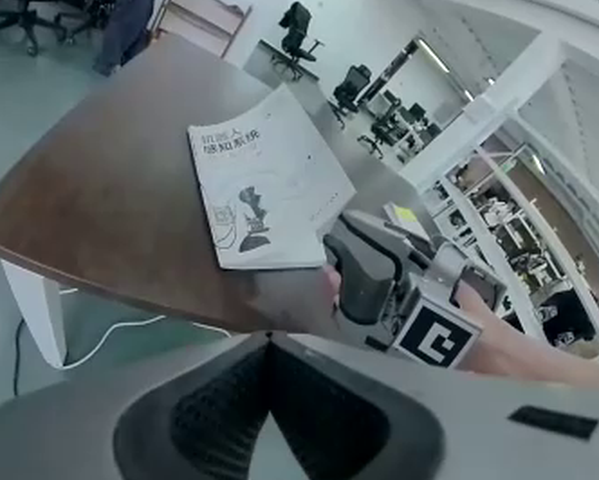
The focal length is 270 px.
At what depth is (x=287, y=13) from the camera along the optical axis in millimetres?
3735

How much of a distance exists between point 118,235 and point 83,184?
76 mm

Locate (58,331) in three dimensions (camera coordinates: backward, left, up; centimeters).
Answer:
(-43.3, 48.8, -20.9)

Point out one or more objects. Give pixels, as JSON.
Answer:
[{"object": "book", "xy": [269, 197]}]

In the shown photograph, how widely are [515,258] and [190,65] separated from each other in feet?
18.542

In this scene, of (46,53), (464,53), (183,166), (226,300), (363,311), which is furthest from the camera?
(464,53)

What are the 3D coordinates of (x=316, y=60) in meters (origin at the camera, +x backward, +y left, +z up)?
(-4.528, -0.405, 3.395)

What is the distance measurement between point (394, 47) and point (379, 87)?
34.00 inches

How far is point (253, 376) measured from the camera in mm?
100

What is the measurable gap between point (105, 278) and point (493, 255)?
2.552 meters

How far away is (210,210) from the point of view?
347 mm

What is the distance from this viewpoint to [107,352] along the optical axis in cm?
76.0

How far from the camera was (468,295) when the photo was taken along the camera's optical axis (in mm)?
244

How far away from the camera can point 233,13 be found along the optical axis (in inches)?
73.21

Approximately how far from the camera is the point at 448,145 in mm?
2379

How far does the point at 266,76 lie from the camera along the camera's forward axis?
3693mm

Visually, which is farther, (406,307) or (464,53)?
(464,53)

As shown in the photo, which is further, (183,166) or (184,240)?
(183,166)
